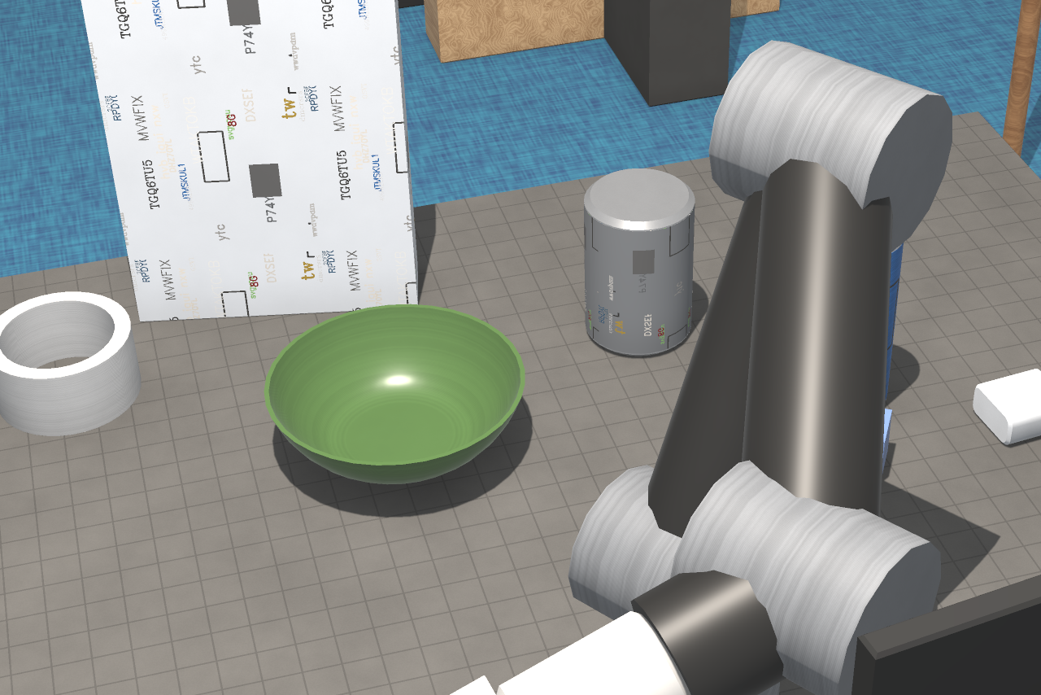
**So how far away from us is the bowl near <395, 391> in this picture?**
The depth is 4.2 ft.

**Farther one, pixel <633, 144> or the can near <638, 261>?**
Pixel <633, 144> is deeper.

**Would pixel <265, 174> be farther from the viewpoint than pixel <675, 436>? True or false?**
True

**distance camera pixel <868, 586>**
That's 2.6 ft.

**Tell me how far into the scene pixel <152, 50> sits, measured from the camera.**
It's roughly 4.1 ft from the lens.

